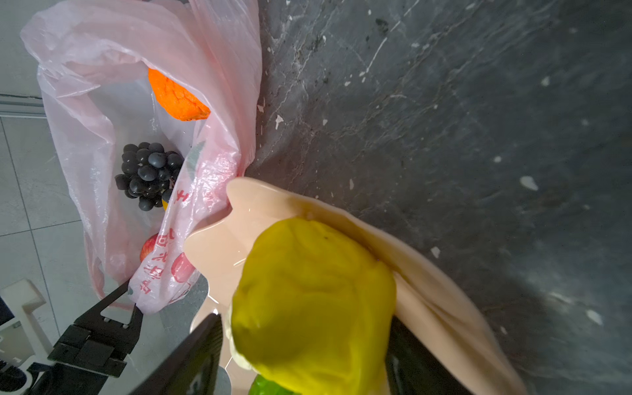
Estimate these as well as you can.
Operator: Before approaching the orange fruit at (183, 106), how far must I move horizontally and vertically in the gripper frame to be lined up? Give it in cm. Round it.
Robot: Shift 9 centimeters left and 7 centimeters up.
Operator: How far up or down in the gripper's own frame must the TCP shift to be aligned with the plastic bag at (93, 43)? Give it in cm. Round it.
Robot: It's 10 centimeters up.
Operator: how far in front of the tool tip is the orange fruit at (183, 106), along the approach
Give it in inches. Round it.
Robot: 5 inches or so.
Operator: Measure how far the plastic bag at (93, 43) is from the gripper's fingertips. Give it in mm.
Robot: 185 millimeters in a straight line.
